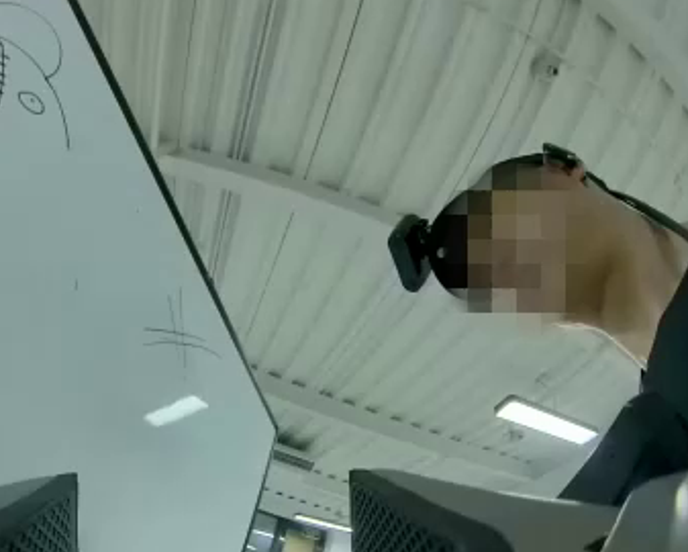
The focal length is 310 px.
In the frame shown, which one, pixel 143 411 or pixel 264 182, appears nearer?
pixel 143 411

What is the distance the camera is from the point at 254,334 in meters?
2.332

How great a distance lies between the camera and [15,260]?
0.619ft

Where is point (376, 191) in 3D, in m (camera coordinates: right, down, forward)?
(0.178, -0.438, 1.684)

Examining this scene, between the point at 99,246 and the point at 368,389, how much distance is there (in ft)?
8.577

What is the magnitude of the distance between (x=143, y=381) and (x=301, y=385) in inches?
98.10

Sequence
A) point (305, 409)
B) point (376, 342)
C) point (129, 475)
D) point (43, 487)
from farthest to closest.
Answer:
1. point (305, 409)
2. point (376, 342)
3. point (129, 475)
4. point (43, 487)

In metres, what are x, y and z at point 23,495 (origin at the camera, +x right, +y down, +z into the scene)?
(-0.069, 0.050, 0.033)

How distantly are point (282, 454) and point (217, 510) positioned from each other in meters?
3.262

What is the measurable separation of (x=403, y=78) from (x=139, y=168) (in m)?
1.344

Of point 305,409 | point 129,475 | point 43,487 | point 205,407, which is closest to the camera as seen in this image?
point 43,487

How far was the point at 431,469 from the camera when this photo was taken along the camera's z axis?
3356 millimetres

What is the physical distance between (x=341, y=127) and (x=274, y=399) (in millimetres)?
2227

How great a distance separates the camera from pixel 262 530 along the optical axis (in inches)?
163.86

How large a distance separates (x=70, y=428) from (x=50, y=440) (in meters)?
0.029

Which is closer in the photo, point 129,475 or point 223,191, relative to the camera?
point 129,475

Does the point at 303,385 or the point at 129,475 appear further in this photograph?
the point at 303,385

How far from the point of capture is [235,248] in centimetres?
186.7

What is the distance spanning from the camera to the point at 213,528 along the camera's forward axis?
475mm

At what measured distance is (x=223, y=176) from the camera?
144.7 centimetres

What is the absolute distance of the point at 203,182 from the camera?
1.458 m

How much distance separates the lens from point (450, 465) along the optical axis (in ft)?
10.601

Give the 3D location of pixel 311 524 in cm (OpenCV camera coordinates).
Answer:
(-25.5, 443.4, 460.7)
